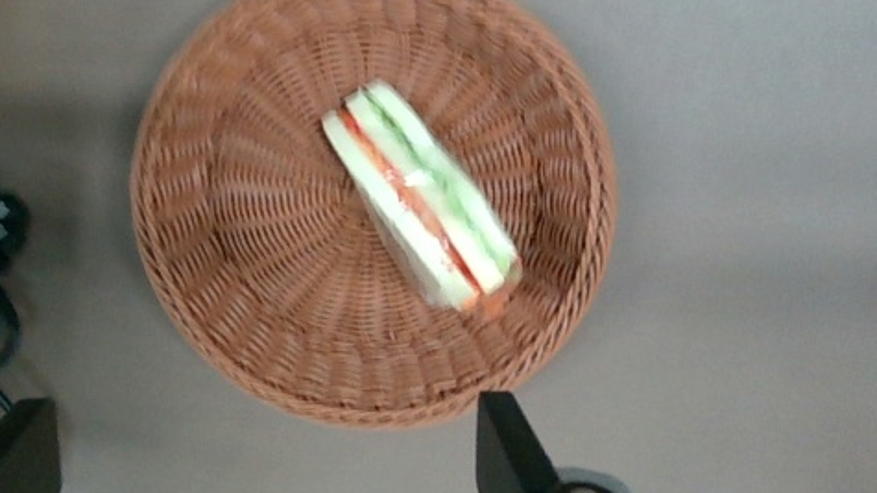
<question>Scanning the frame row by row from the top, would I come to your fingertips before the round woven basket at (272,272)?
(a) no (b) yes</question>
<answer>a</answer>
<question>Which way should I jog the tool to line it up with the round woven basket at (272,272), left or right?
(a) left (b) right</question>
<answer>a</answer>
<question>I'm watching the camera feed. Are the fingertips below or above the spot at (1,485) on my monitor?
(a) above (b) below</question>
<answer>a</answer>
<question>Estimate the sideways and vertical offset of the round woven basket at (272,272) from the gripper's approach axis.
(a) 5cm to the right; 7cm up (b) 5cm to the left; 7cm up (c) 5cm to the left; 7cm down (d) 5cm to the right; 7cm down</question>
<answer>c</answer>
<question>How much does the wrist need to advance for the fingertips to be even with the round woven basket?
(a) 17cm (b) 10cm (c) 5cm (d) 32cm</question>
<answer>d</answer>
